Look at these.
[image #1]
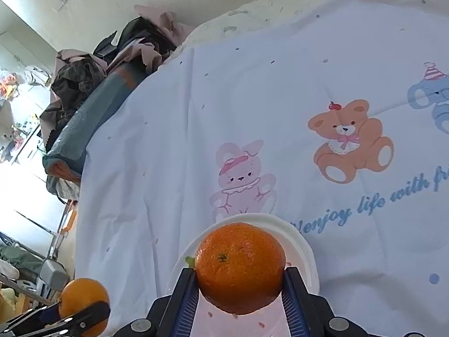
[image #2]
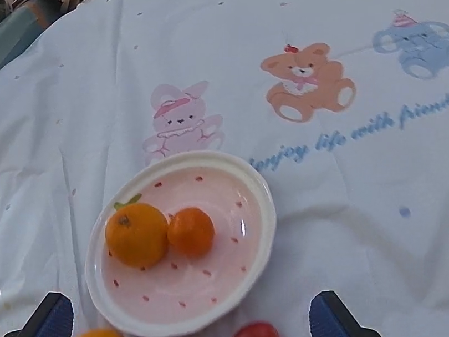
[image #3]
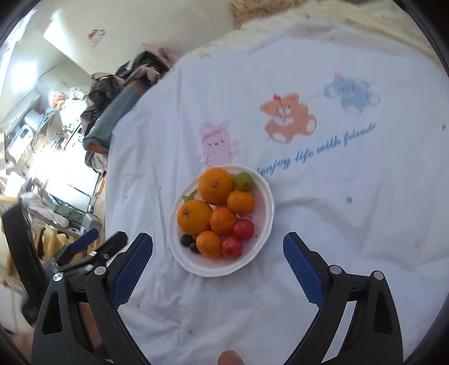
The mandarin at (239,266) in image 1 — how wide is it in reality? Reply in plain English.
39mm wide.

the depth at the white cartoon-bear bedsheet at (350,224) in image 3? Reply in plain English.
171mm from the camera.

